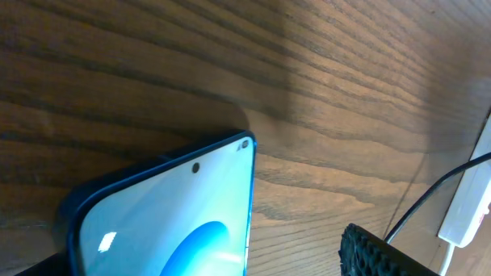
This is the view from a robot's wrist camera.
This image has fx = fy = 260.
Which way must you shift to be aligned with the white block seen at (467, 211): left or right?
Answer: Right.
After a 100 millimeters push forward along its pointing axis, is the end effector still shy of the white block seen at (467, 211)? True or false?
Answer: True
